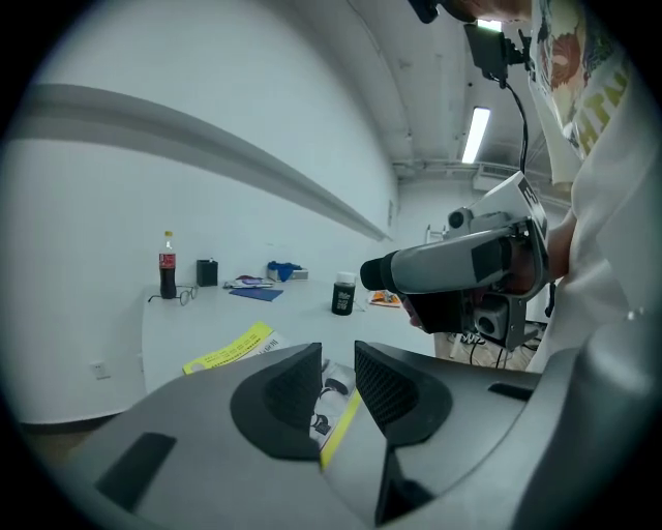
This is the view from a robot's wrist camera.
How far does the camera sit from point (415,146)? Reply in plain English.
2.43 m or so.

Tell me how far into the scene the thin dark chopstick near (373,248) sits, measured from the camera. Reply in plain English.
This image doesn't seem to have a thin dark chopstick in it.

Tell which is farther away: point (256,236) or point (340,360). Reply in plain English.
It would be point (256,236).

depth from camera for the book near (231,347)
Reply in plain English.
I'd estimate 0.27 m.

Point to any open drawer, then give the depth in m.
I don't see the open drawer anywhere in the frame.

